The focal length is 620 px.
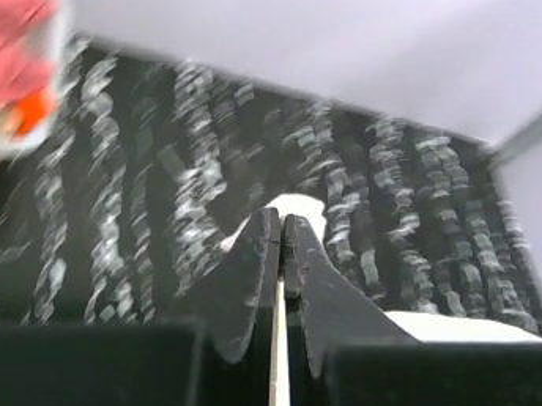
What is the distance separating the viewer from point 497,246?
1005 mm

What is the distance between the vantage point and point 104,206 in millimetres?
697

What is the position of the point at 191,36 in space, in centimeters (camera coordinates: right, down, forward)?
(-10.9, -22.7, 82.5)

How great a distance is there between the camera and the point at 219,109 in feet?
2.820

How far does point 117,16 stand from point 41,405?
801 mm

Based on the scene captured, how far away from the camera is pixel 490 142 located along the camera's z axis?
1156 mm

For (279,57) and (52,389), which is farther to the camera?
(279,57)

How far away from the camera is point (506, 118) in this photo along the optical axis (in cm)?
109.5

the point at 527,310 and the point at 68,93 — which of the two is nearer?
the point at 68,93

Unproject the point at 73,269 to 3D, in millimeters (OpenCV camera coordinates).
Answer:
(-202, 67, 645)

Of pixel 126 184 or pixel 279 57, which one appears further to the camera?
pixel 279 57

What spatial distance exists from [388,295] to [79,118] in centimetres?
70.3

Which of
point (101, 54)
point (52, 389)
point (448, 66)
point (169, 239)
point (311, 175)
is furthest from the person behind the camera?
point (448, 66)

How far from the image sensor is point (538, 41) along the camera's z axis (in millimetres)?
917

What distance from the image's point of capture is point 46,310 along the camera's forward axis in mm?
612

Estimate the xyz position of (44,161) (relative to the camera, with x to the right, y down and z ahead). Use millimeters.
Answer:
(-251, -47, 689)

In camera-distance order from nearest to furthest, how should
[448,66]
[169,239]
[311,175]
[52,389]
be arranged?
1. [52,389]
2. [169,239]
3. [311,175]
4. [448,66]

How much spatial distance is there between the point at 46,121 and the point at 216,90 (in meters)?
0.327

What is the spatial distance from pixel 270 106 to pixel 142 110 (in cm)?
20.4

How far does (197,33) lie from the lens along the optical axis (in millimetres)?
820

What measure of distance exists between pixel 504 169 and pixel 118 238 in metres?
0.762

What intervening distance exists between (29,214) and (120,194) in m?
0.104

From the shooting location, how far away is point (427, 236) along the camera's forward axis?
934mm
